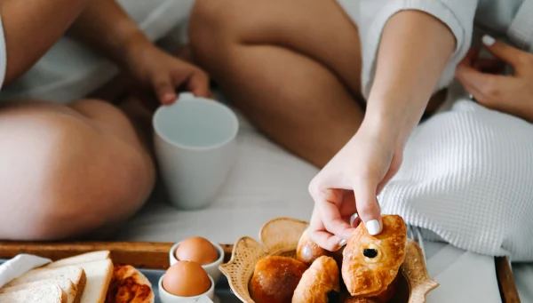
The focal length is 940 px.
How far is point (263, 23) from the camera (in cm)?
120.5
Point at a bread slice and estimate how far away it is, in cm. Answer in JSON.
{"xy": [80, 259], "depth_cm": 94.4}
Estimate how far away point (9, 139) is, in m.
0.975
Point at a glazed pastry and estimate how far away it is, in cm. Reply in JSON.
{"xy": [374, 258], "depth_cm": 81.9}
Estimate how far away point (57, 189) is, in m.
0.962
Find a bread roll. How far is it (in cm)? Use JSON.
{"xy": [314, 251], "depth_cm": 89.2}
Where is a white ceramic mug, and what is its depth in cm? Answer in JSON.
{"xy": [194, 148], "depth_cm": 106.4}
